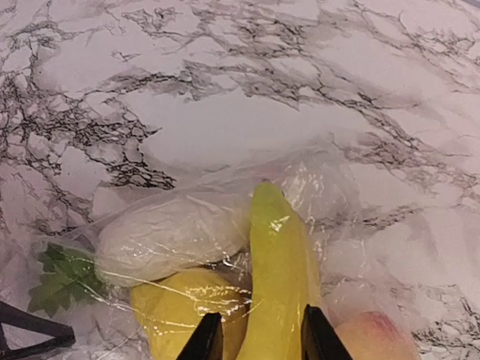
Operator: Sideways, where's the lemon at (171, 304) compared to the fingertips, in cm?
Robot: 5.3 centimetres left or so.
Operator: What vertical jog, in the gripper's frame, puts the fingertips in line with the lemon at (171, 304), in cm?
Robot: It's 6.7 centimetres down.
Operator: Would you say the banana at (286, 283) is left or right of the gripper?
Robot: It's right for the banana at (286, 283).
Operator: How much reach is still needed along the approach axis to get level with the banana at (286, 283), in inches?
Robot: 2.1 inches more.
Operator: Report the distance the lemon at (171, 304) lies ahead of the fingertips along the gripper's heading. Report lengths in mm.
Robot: Looks like 58 millimetres.
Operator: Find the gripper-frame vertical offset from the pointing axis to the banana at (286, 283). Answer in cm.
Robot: Go 3.9 centimetres down.
